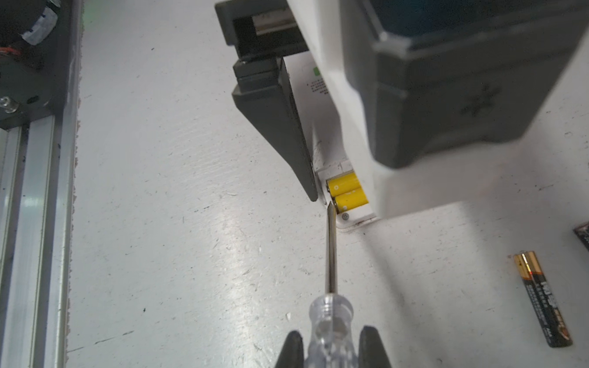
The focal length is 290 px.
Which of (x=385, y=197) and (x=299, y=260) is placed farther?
(x=299, y=260)

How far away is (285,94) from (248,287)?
0.107 meters

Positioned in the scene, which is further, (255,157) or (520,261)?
(255,157)

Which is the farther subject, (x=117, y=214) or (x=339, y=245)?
(x=117, y=214)

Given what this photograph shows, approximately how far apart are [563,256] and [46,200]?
0.339 meters

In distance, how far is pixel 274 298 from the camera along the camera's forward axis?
172 millimetres

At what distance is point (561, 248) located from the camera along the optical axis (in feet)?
0.480

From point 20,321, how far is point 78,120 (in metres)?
0.140

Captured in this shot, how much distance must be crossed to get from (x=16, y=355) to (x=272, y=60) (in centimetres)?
22.8

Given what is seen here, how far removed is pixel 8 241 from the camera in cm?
22.7

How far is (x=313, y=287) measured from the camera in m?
0.169

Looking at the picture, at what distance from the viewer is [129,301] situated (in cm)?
19.2

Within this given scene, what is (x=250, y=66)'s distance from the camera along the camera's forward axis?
0.440ft

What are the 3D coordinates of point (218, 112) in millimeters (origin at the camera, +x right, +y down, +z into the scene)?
(-56, -51, 228)

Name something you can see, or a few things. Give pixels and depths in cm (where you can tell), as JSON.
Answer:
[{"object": "screwdriver", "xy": [331, 253]}, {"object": "yellow batteries", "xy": [345, 186], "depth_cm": 17.8}]

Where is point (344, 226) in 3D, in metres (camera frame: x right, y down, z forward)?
(0.032, 0.025, 0.175)

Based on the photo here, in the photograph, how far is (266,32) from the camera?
0.129 metres

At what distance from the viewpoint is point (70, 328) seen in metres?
0.194
